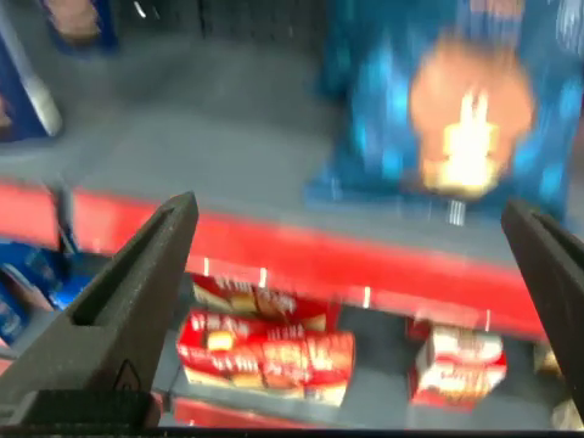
The camera sees the bear-print bag located at 460,110 at a depth of 26.1cm.
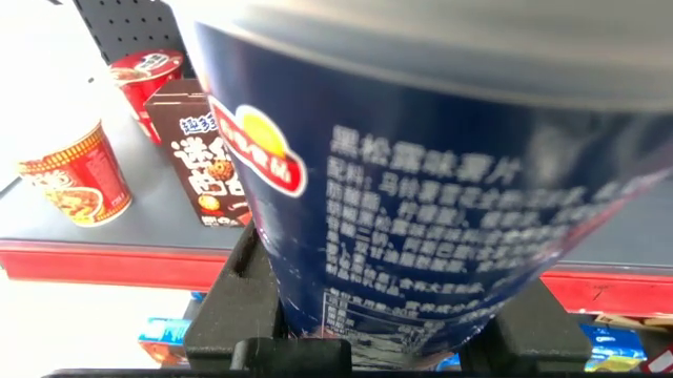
The camera sees the held can located at 421,189 at a depth of 4.1cm.
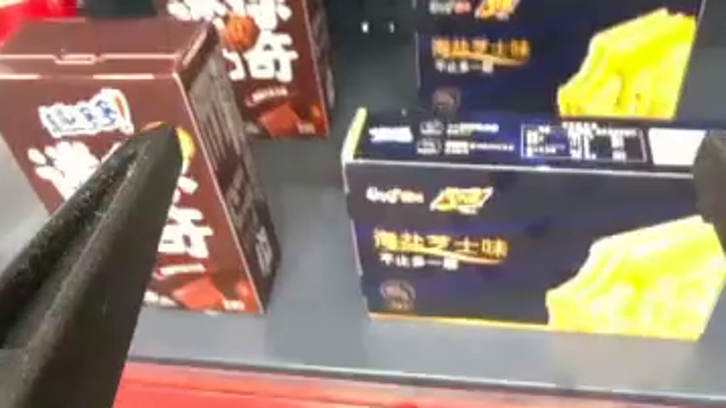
The camera sees the navy boxes located at 538,230 at a depth of 26.6cm.
